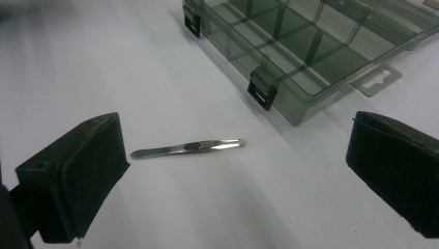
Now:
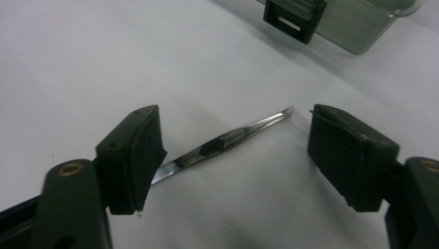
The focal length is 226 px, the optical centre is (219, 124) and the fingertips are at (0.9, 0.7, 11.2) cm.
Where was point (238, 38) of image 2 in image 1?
[230, 96]
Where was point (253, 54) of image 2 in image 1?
[235, 107]
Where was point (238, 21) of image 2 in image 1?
[234, 88]
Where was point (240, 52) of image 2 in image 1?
[228, 103]
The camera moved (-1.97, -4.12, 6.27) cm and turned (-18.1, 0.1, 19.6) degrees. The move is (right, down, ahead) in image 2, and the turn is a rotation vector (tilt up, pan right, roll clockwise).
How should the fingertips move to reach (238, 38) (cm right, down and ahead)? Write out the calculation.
Match in image 1: (230, 96)
Lens distortion: small
With the camera's turn undone = (230, 96) rotated by (18.1, -0.1, -19.6) degrees = (207, 17)
Shift in x = 207 − 238 = -31 px
Pixels from centre = 207 − 219 = -12 px
Depth = (focal length × move right − pixels from centre × move ahead) / shift = (226 × (-1.97) − (-12) × 6.27) / (-31) = (-445.22 − (-75.24)) / (-31) = -369.98 / (-31) = 11.9 cm
Right of the camera = (x − centre x) × depth / focal length = (238 − 219) × 11.9 / 226 = 1.0 cm
Down from the camera = (y − centre y) × depth / focal length = (38 − 124) × 11.9 / 226 = -4.5 cm
From the fingertips = (right, down, depth) − fingertips = (1.0, -4.5, 11.9) − (0.9, 0.7, 11.2) = (0.1, -5.2, 0.7) cm
Would closing now pinch that exact spot? no
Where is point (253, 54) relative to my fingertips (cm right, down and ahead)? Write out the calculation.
Match in image 1: (235, 107)
Lens distortion: small
With the camera's turn undone = (235, 107) rotated by (18.1, -0.1, -19.6) degrees = (216, 27)
Shift in x = 216 − 253 = -37 px
Pixels from centre = 216 − 219 = -3 px
Depth = (focal length × move right − pixels from centre × move ahead) / shift = (226 × (-1.97) − (-3) × 6.27) / (-37) = (-445.22 − (-18.81)) / (-37) = -426.41 / (-37) = 11.5 cm
Right of the camera = (x − centre x) × depth / focal length = (253 − 219) × 11.5 / 226 = 1.7 cm
Down from the camera = (y − centre y) × depth / focal length = (54 − 124) × 11.5 / 226 = -3.6 cm
From the fingertips = (right, down, depth) − fingertips = (1.7, -3.6, 11.5) − (0.9, 0.7, 11.2) = (0.8, -4.3, 0.3) cm
Would closing now pinch that exact spot? no
